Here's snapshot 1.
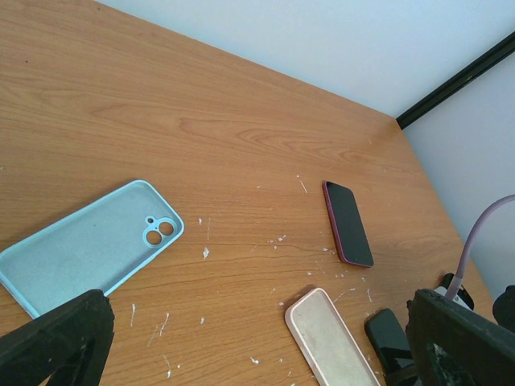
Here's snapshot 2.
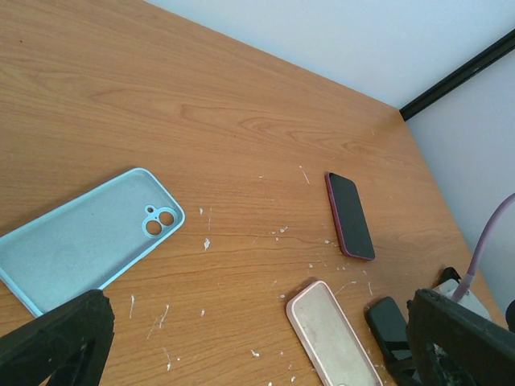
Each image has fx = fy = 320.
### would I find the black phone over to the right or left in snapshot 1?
Right

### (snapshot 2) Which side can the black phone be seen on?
Right

